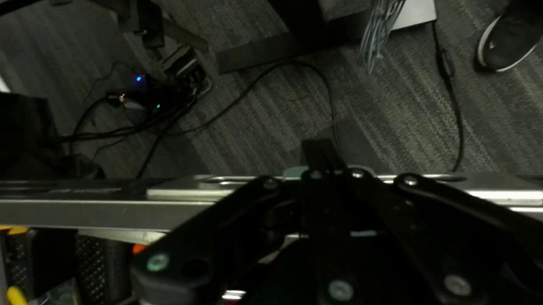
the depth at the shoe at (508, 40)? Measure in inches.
38 inches
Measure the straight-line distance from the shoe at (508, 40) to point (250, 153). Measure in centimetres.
94 centimetres
